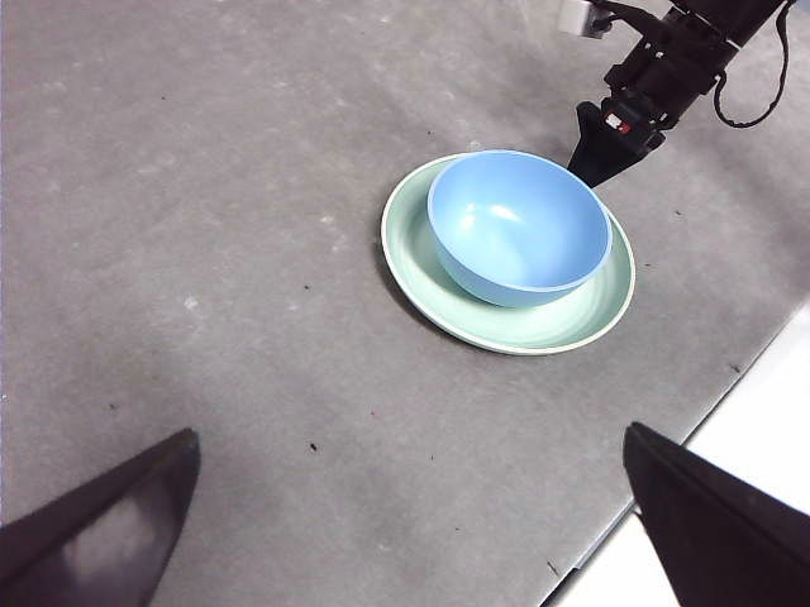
Operator: Where along the depth axis is the plate at <563, 325>, counting from the camera?
Robot: The camera is 43.2 cm from the plate at <563, 325>.
Operator: whats the distance gripper tips -> the blue bowl at <522, 230>
Robot: The blue bowl at <522, 230> is 37.3 cm away.
Operator: sideways offset the plate at <563, 325> vs gripper
Robot: Looks like 11.1 cm to the right.
